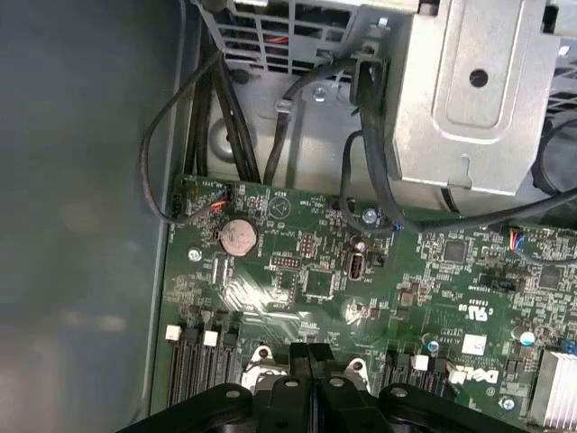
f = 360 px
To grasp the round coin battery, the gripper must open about 0.020 m.
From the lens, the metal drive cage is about 0.116 m away.
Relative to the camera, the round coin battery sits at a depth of 0.199 m.
